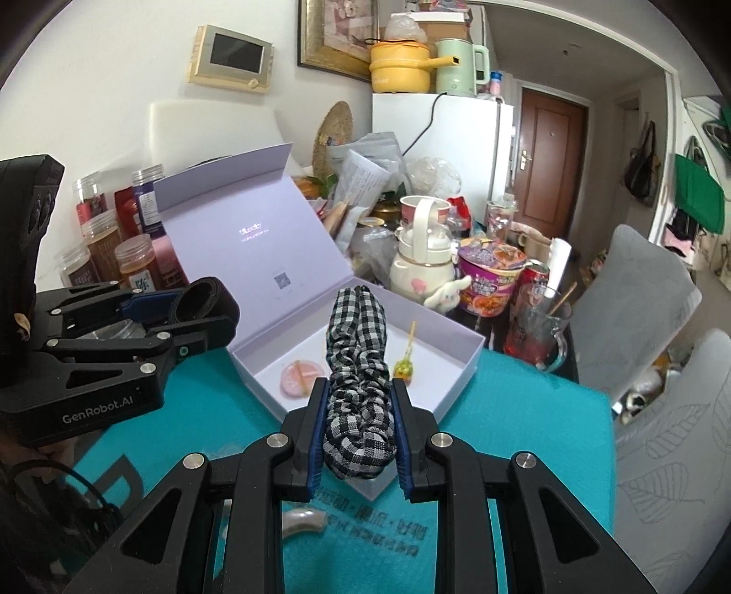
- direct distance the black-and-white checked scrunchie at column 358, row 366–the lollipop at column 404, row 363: 8.9 in
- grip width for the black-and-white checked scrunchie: 1.0 in
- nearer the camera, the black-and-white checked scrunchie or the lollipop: the black-and-white checked scrunchie
